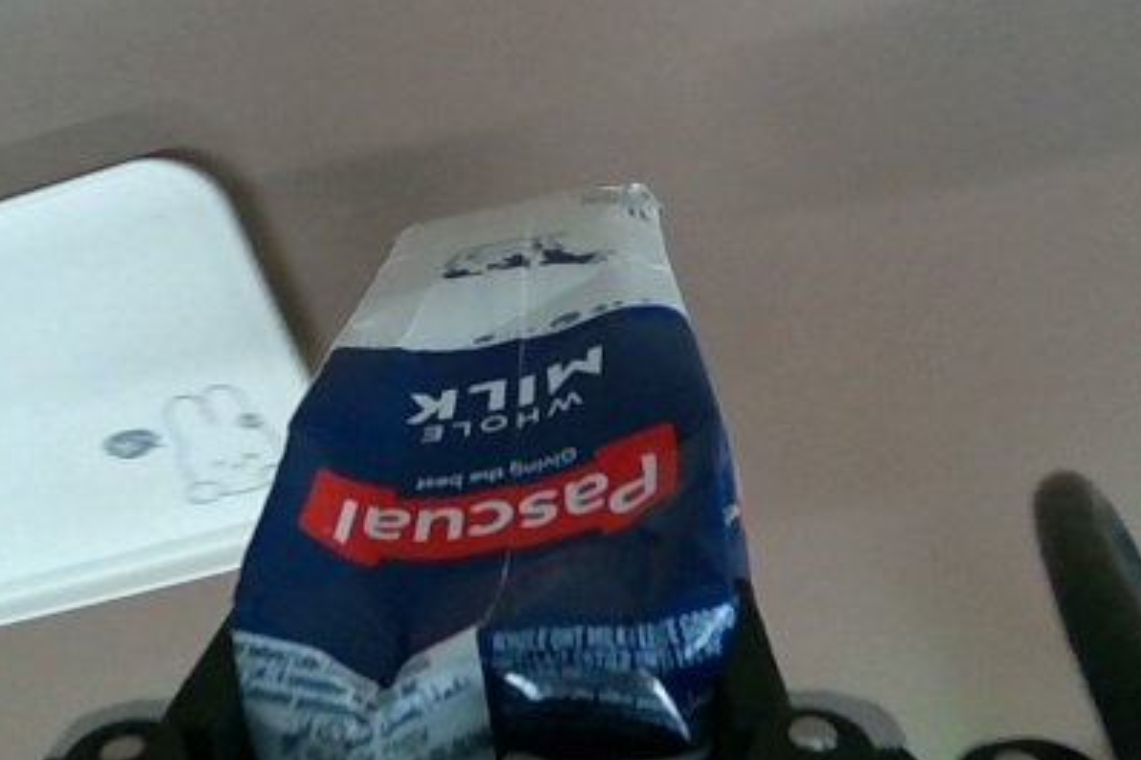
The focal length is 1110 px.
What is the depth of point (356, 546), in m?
0.157
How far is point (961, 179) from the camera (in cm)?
49.4
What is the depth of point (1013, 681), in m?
0.615
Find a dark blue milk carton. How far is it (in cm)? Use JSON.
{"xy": [488, 606], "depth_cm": 13.8}
